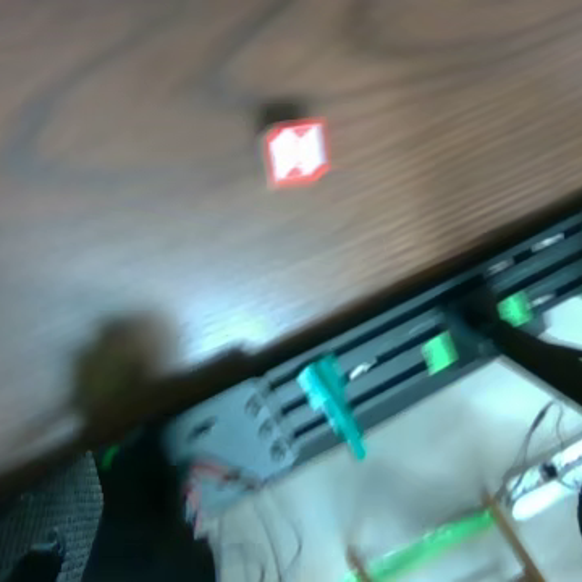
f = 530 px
Q1. Shift needed to aim at the red-bordered block seen at (293, 143), excluding any forward motion, in mm? Digits only. Positive means right and down.
A1. -23, -18

Q2. tool tip to the green block seen at (437, 350), distance please
In mm, please. Digits only.
A2. 277

Q3. Distance from the jaw tips to the red-bordered block seen at (293, 143) along the approach axis, in mm? Digits only.
A3. 228

